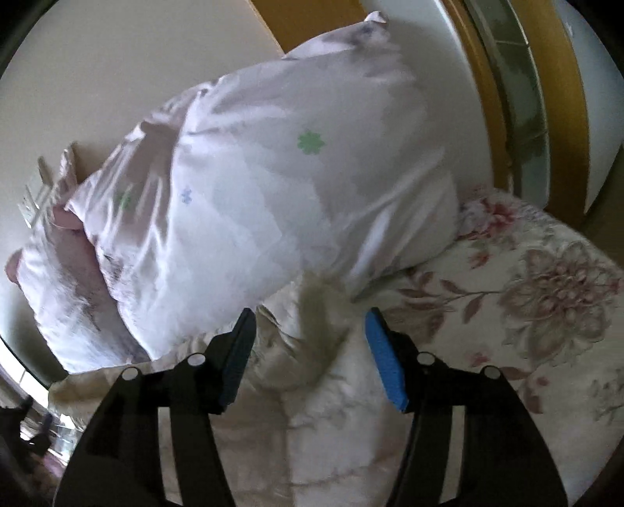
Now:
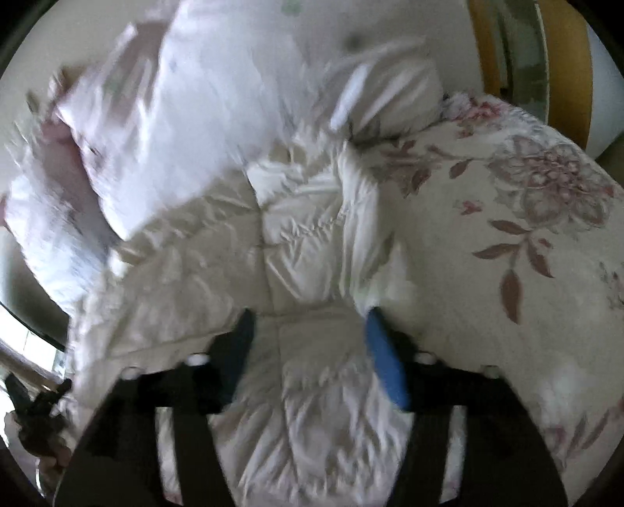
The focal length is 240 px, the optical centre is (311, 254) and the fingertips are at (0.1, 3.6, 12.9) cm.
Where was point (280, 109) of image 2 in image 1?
[301, 266]
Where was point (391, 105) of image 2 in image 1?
[411, 243]
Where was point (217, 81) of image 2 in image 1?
[235, 229]
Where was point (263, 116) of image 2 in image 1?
[284, 272]
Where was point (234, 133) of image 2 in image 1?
[255, 286]
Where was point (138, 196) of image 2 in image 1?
[159, 321]
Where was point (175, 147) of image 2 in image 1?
[195, 289]
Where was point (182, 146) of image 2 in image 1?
[203, 290]
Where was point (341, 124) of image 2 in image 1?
[361, 272]
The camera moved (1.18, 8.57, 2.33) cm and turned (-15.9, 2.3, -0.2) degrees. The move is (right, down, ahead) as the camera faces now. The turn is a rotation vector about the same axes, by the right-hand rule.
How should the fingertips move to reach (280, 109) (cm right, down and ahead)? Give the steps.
Match in image 1: (301, 266)
Lens distortion: too large to triangulate
Estimated depth ≈ 19.7 cm
Right of the camera ≈ -2.9 cm
Down from the camera ≈ -13.8 cm
Offset = (right, down, depth) - fingertips = (-2.9, -13.8, 19.7) - (0.1, 3.6, 12.9) = (-3.0, -17.4, 6.8) cm
Is that point where the fingertips would close? no
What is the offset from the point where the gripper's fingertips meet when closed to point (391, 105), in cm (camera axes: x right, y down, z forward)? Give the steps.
Match in image 1: (411, 243)
Lens distortion: too large to triangulate
Estimated depth ≈ 21.9 cm
Right of the camera ≈ 9.0 cm
Down from the camera ≈ -16.7 cm
Offset = (right, down, depth) - fingertips = (9.0, -16.7, 21.9) - (0.1, 3.6, 12.9) = (8.9, -20.3, 9.0) cm
Is that point where the fingertips would close? no
